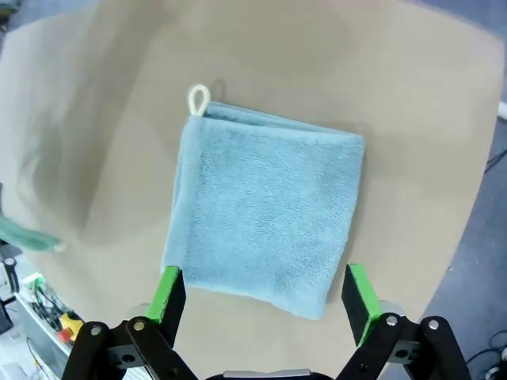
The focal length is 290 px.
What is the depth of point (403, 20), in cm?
20.4
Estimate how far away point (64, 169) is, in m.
0.426
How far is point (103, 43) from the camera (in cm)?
35.3
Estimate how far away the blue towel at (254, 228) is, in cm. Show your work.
True size ≈ 17.8 cm
Opposite edges: (240, 294), (280, 118)
Size in the image = √((280 − 240)² + (294 − 118)²) = 180 px
Depth = focal length × true size / size in the image = 290 × 17.8 / 180 = 28.7 cm
